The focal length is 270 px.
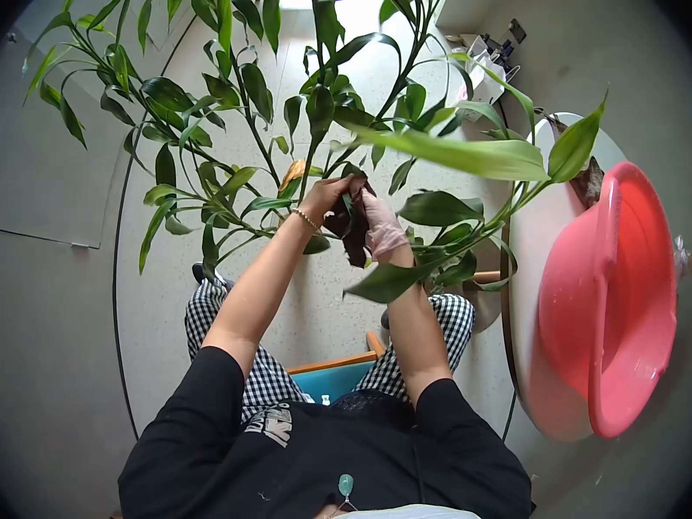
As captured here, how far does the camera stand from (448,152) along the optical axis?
12.7 cm

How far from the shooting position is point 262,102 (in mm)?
476

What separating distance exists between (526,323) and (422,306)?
0.16 metres

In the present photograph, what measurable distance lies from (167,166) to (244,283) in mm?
295

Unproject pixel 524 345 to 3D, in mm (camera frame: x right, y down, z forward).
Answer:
(237, 111, 281)

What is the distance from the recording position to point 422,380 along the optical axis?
339 millimetres

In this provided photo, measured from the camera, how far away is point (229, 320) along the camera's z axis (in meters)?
0.30

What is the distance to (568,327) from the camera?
0.22 meters

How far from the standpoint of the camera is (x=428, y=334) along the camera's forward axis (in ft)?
1.18

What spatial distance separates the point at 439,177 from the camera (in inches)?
42.95

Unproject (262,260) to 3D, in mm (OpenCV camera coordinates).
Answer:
(-112, 0, 346)

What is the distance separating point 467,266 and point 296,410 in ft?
0.97

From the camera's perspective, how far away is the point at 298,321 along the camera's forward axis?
100.3cm

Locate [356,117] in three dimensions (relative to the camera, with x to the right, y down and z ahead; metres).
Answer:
(0.019, -0.249, 0.420)

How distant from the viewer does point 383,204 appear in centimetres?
42.6
